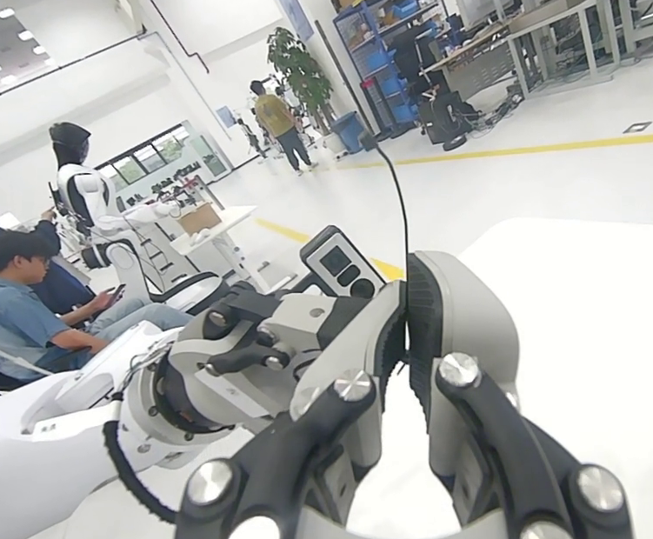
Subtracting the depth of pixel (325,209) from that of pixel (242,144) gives 2.71 m.
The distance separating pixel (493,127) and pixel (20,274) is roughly 3.63 m.
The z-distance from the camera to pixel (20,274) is 2.30 m.
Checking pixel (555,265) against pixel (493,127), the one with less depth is pixel (555,265).
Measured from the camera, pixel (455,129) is 3.70 m away.
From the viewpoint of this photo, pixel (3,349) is 2.04 m away.
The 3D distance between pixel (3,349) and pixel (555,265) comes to 2.33 m.
